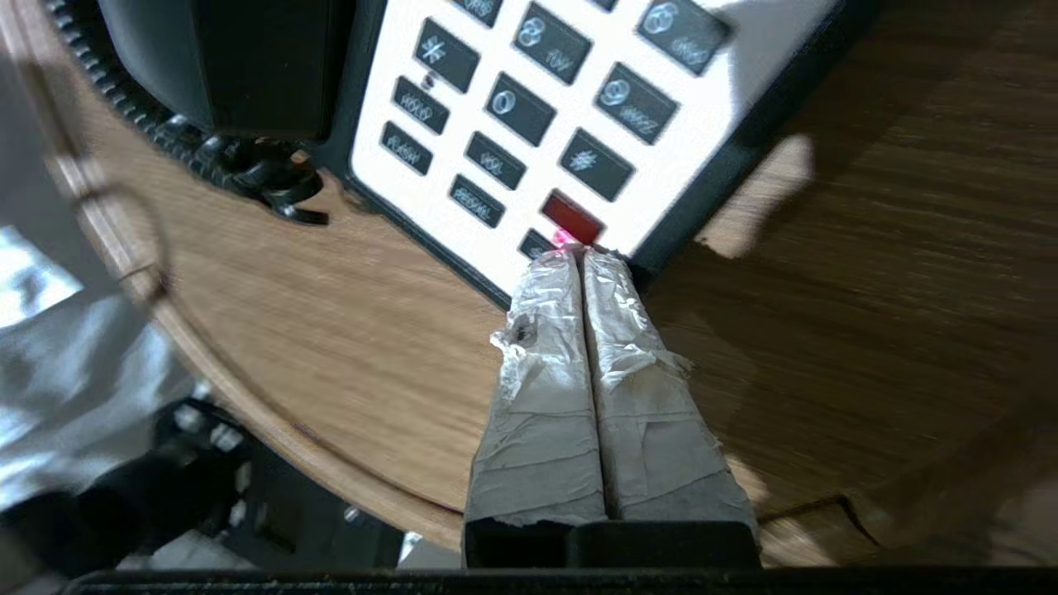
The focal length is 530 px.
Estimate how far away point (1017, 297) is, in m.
0.118
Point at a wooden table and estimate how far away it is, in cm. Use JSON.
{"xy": [826, 290], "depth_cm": 13.4}
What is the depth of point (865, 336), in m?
0.134
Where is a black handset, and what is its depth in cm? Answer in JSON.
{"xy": [223, 61], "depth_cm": 11.4}
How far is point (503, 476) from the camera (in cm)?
7.9
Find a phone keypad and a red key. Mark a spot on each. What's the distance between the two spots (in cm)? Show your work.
Phone keypad: pixel (536, 124), depth ≈ 11.1 cm
Red key: pixel (571, 217), depth ≈ 12.0 cm
Gap in the image plane ≈ 2.0 cm
Depth gap = 12.0 − 11.1 = 0.9 cm
Distance = √(gap in the image plane² + depth gap²) = √(2.0² + 0.9²) = 2.2 cm
